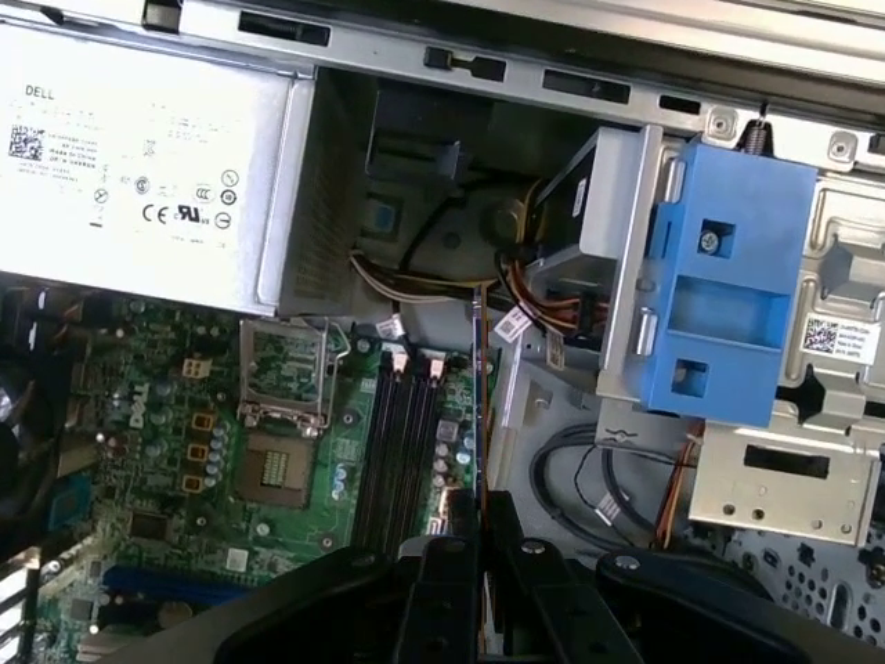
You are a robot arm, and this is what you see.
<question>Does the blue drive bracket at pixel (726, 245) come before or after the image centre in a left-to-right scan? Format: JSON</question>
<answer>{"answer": "after"}</answer>
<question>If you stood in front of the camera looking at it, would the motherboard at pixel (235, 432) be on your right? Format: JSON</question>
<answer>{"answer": "yes"}</answer>
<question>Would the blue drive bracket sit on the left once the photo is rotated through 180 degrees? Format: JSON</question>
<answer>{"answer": "yes"}</answer>
